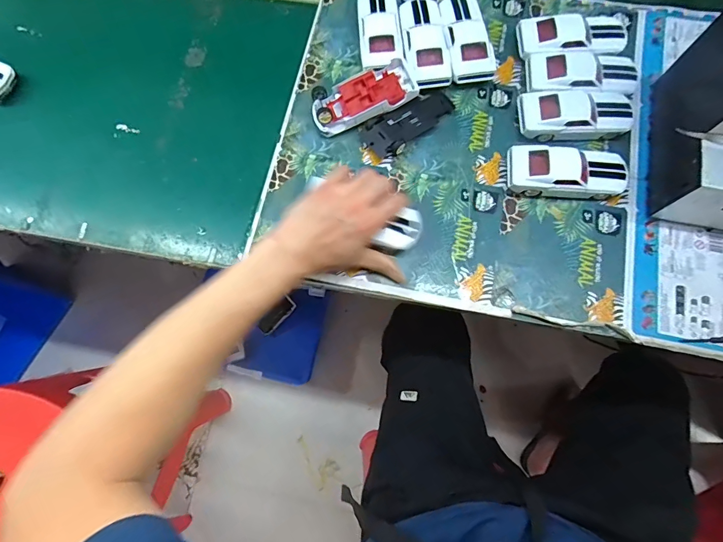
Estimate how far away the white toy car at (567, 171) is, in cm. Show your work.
Opposite edges: (506, 168), (628, 176)
Actual size ≈ 14.0 cm
Apparent size = √((628 − 506)² + (176 − 168)²) = 122 px
Focal length ≈ 390 px
Depth = focal length × actual size ÷ apparent size = 390 × 14.0 ÷ 122 = 44.8 cm
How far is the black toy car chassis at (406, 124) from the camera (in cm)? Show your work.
Opposite edges: (367, 148), (447, 97)
Actual size ≈ 11.7 cm
Apparent size = √((447 − 367)² + (148 − 97)²) = 95 px
Depth = focal length × actual size ÷ apparent size = 390 × 11.7 ÷ 95 = 48.0 cm
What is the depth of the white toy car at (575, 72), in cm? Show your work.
Opposite edges: (525, 69), (638, 73)
Actual size ≈ 13.9 cm
Apparent size = √((638 − 525)² + (73 − 69)²) = 113 px
Depth = focal length × actual size ÷ apparent size = 390 × 13.9 ÷ 113 = 48.0 cm
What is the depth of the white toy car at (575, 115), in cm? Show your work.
Opposite edges: (518, 118), (633, 112)
Actual size ≈ 13.9 cm
Apparent size = √((633 − 518)² + (118 − 112)²) = 115 px
Depth = focal length × actual size ÷ apparent size = 390 × 13.9 ÷ 115 = 47.1 cm
